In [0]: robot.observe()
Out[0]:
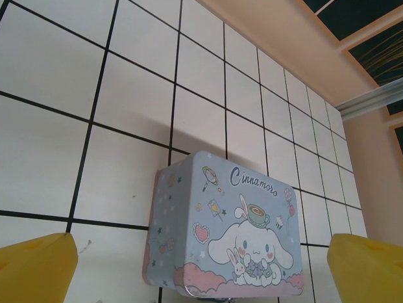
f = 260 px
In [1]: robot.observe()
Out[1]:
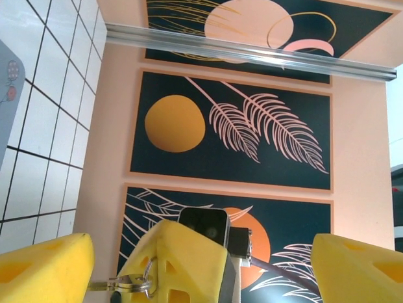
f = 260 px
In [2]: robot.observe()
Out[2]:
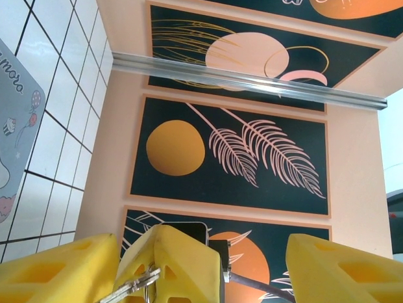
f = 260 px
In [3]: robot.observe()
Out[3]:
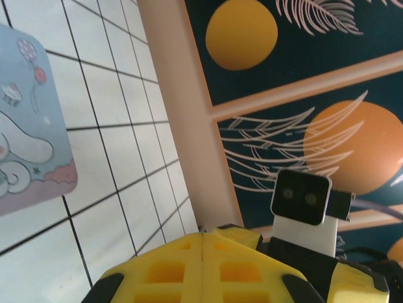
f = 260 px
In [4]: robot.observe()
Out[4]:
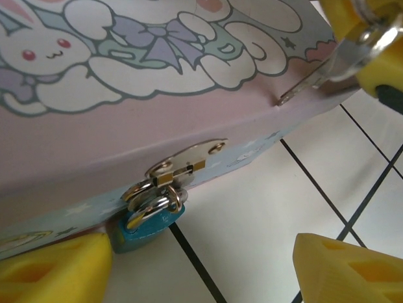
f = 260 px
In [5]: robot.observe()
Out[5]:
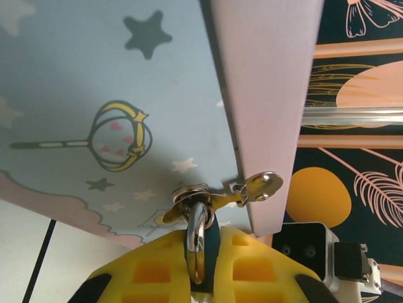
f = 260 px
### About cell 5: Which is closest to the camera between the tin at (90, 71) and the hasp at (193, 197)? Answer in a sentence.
Looking at the tin at (90, 71) and the hasp at (193, 197), what sits nearer the lens is the tin.

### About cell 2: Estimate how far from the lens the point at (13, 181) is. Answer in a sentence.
The point at (13, 181) has a depth from the camera of 22.3 centimeters.

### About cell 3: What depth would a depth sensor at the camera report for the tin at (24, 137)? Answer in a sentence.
The z-distance from the camera to the tin at (24, 137) is 17.5 centimeters.

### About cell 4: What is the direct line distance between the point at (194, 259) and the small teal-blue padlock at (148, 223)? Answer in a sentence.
A string stretched from the point at (194, 259) to the small teal-blue padlock at (148, 223) would measure 3.2 centimeters.

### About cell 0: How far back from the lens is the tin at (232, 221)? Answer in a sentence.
The depth of the tin at (232, 221) is 25.1 centimeters.

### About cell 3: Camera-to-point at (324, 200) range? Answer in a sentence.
The z-distance from the camera to the point at (324, 200) is 19.7 centimeters.

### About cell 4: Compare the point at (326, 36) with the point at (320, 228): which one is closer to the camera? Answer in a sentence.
In the depth comparison of the point at (326, 36) and the point at (320, 228), the closer one is the point at (326, 36).

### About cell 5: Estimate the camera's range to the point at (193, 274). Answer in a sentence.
Along the camera's viewing axis, the point at (193, 274) is 6.5 centimeters out.

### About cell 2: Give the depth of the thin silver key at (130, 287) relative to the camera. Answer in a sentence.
The thin silver key at (130, 287) sits 9.5 centimeters from the camera.

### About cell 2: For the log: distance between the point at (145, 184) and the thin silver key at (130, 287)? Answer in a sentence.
The vector from the point at (145, 184) to the thin silver key at (130, 287) has a length of 66.4 centimeters.

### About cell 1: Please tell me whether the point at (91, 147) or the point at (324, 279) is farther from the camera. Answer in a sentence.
Looking at the point at (91, 147) and the point at (324, 279), the one further back is the point at (91, 147).

